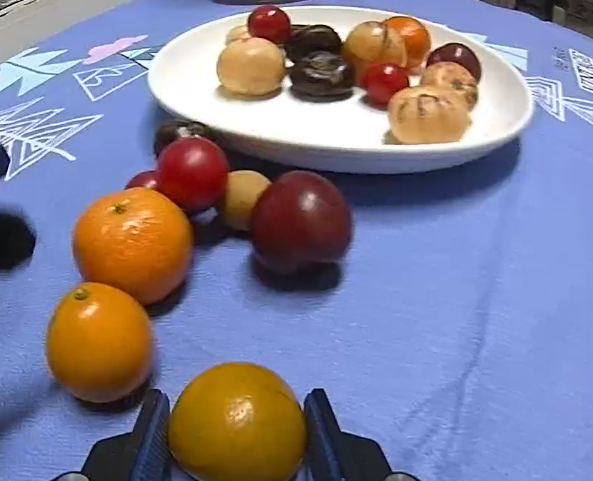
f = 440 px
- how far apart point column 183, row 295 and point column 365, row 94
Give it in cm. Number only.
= 19.4
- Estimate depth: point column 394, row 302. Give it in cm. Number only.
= 16.8
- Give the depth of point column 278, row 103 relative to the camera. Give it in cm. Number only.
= 27.8
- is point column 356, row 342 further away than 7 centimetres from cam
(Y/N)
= Y
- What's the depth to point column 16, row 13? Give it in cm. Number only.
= 105.7
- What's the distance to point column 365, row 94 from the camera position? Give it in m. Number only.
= 0.288
